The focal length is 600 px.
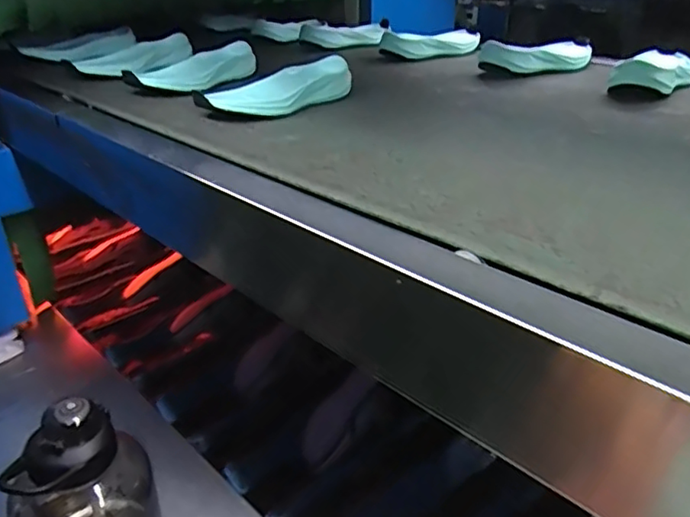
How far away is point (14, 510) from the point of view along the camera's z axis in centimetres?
54.7

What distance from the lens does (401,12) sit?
143.5 centimetres

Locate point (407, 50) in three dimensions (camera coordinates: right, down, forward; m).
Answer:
(0.106, -0.356, 1.022)

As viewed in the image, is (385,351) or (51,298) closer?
(385,351)

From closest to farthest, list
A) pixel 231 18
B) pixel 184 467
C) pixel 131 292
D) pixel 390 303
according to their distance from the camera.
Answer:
pixel 390 303 → pixel 184 467 → pixel 131 292 → pixel 231 18

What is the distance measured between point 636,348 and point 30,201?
101.2cm

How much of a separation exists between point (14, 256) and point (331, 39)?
0.716 metres

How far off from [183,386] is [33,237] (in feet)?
1.220

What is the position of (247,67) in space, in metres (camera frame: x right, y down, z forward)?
(-0.149, -0.292, 0.914)

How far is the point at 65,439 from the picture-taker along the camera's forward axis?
0.531m

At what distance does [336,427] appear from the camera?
2.760 feet

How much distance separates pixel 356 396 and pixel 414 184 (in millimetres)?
435

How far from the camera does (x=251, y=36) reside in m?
1.200

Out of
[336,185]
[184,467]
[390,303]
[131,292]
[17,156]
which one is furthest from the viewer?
[131,292]

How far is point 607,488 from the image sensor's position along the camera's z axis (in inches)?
19.01

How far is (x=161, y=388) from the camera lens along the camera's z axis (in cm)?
101.3

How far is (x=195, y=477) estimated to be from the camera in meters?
0.753

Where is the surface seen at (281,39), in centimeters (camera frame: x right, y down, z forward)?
(-12.9, -44.4, 121.0)

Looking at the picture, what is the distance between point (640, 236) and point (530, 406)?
0.362 metres

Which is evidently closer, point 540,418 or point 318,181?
point 318,181

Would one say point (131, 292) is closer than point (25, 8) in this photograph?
No

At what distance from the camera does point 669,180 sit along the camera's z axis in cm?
50.3

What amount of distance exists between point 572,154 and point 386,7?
957mm
